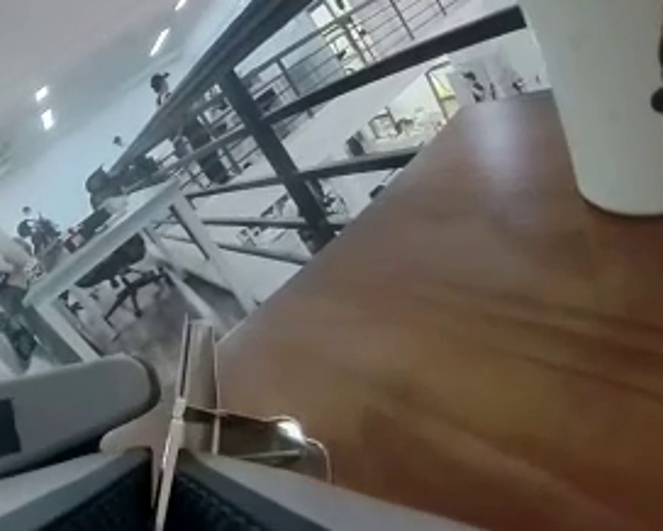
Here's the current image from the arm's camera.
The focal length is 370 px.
pixel <47, 415> depth estimate - 10.1 centimeters
closer to camera (pixel <154, 13> vs pixel <322, 466>) - pixel <322, 466>
viewer distance to pixel <405, 439> - 16.0 centimeters
depth to pixel <25, 71> - 233.7 centimeters
viewer distance to pixel <230, 30> - 72.8 centimeters
